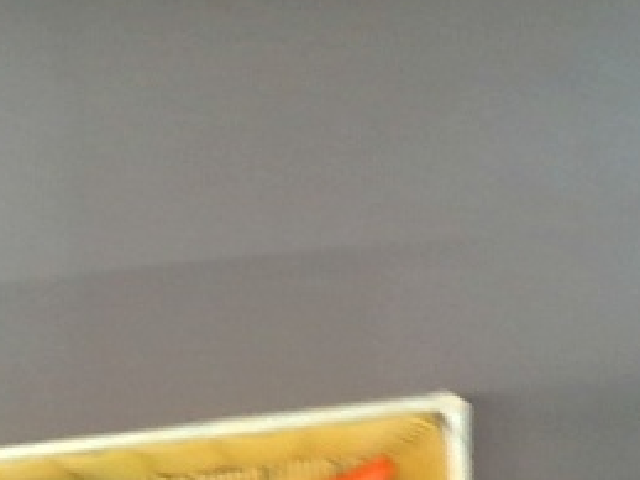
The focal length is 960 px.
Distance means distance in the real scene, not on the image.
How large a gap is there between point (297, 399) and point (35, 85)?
9.37 inches

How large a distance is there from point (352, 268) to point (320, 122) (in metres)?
0.087

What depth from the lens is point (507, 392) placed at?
58.0 centimetres

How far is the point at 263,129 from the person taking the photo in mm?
571

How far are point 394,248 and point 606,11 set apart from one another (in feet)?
0.614

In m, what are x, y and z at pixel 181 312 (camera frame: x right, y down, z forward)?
(-0.082, 0.044, 0.560)

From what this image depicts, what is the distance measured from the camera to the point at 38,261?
0.552 m

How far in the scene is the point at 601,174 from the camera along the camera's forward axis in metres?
0.593

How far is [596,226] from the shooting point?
0.591m

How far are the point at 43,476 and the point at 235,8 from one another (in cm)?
28.8

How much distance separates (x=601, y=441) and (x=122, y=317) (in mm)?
300

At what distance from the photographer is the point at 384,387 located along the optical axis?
0.572 meters

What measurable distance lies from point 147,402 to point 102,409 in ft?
0.088

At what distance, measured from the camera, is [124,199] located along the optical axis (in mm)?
560

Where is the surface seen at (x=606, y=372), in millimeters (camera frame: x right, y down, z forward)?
(173, 81, 588)

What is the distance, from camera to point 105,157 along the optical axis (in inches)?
22.03

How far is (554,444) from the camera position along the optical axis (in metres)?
0.582

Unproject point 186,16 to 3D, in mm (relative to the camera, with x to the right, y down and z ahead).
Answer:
(-78, -127, 569)
